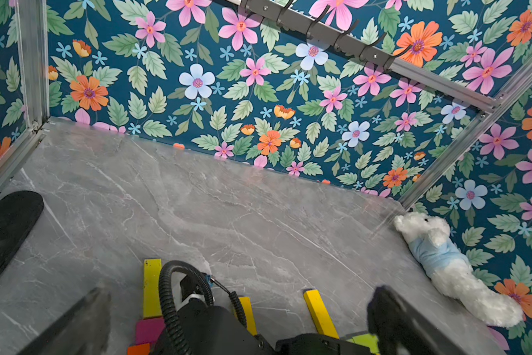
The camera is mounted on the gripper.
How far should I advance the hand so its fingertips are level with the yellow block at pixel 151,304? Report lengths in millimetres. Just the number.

206

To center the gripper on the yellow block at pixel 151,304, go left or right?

left

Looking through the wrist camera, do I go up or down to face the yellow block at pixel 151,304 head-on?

down

